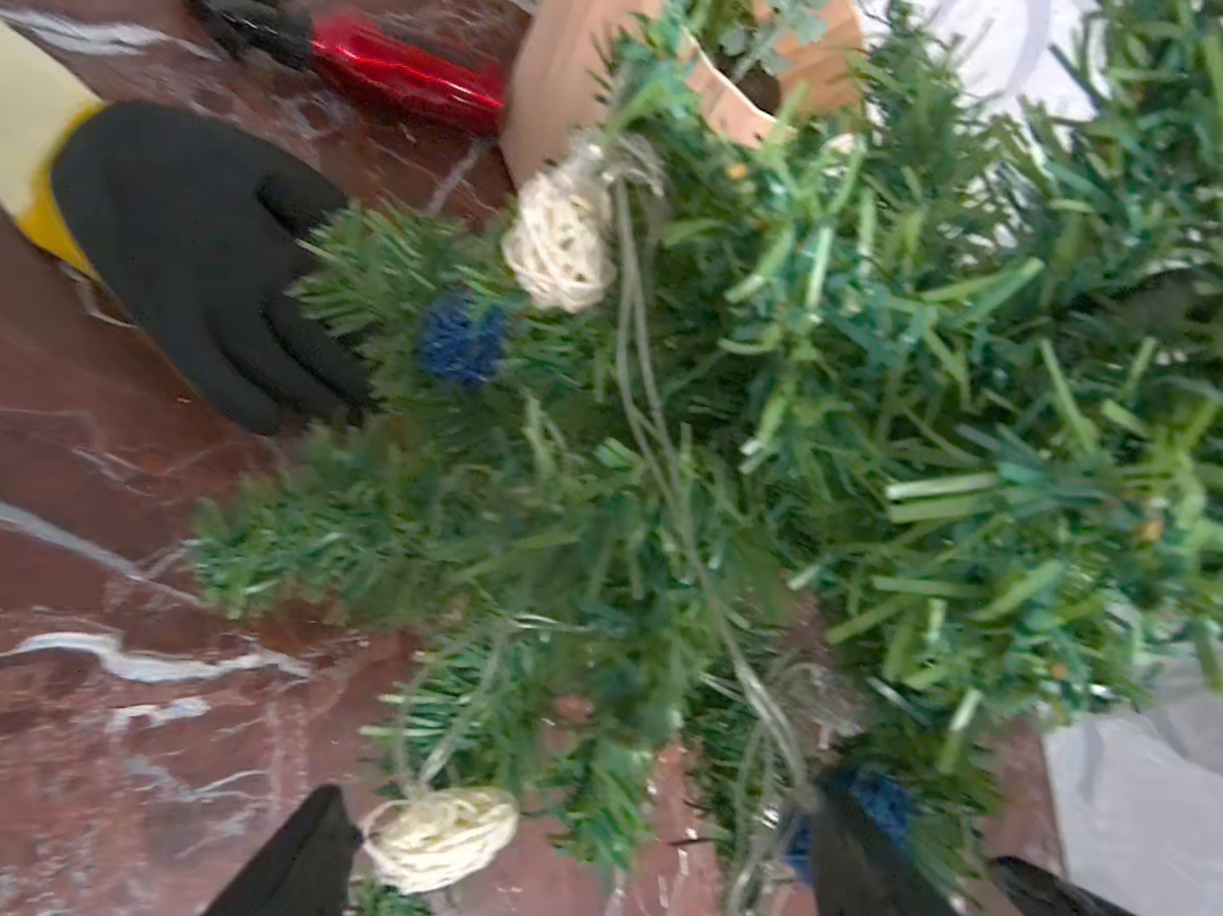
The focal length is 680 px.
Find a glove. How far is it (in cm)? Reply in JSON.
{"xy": [188, 203], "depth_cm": 32.9}
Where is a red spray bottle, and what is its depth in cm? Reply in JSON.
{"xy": [391, 72], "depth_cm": 41.3}
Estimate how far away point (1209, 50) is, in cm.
12.1
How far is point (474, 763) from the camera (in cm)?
18.9
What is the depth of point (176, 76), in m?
0.374
